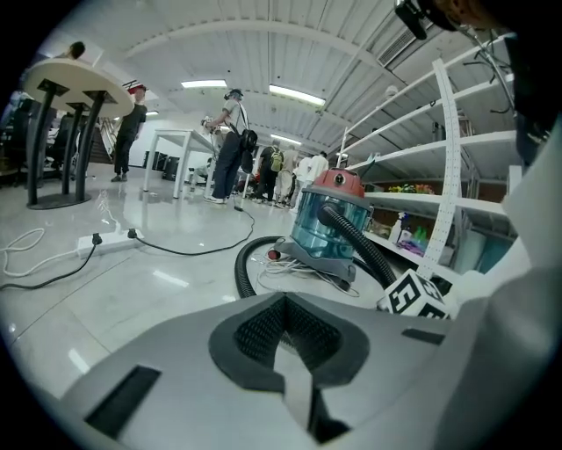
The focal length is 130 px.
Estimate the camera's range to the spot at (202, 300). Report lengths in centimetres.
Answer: approximately 26.7 centimetres
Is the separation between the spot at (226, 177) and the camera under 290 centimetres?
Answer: yes
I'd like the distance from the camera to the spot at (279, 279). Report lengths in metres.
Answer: approximately 0.450 metres
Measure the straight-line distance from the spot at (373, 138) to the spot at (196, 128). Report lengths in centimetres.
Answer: approximately 575.6 centimetres
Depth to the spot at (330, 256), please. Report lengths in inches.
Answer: approximately 19.1 inches
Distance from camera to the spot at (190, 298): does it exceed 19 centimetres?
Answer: yes
